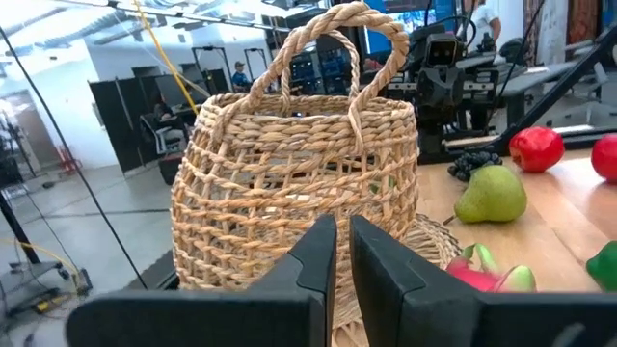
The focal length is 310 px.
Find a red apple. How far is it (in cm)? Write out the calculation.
Location: (536, 145)
Opposite edges: (519, 131), (553, 164)
Apparent size = √((553 − 519)² + (164 − 131)²) = 47 px
Real size ≈ 7.8 cm
Distance from the camera = focal length × real size / apparent size = 310 × 7.8 / 47 = 51.4 cm
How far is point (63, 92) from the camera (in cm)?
455.8
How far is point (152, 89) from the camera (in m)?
4.72
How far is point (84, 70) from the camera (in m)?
4.58
